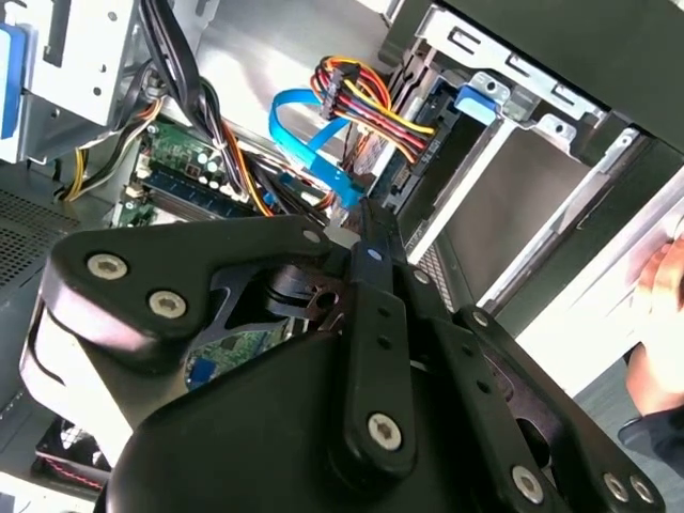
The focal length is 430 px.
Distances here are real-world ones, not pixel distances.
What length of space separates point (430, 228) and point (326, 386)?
0.14 metres

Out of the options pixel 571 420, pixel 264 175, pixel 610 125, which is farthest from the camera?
pixel 264 175

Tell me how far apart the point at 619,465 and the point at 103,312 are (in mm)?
106

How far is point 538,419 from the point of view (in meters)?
0.10

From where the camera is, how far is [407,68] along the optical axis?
0.25 m

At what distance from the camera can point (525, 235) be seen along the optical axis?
0.791ft

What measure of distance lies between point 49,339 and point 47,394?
1.7cm

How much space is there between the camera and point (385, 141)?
21.0cm

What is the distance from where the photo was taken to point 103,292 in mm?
70

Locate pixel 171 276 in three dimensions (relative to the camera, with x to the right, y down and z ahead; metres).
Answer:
(-0.032, 0.004, 0.081)

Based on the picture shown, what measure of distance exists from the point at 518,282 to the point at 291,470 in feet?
0.55

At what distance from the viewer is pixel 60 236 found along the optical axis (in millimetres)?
311

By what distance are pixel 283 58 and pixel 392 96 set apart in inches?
4.33

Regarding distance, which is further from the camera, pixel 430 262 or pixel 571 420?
pixel 430 262

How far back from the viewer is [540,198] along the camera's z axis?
239mm

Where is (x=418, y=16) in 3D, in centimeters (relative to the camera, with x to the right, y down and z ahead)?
(2.8, -8.4, 14.9)

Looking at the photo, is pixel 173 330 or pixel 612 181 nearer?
pixel 173 330

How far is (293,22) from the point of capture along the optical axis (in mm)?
300

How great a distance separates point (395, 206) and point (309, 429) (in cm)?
14.7

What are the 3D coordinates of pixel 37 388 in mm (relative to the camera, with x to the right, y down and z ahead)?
(-63, 28, 88)

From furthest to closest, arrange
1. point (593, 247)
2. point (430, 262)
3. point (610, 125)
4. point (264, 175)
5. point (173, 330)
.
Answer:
point (430, 262) → point (264, 175) → point (593, 247) → point (610, 125) → point (173, 330)

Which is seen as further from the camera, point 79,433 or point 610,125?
point 79,433

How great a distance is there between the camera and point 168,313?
0.07 m
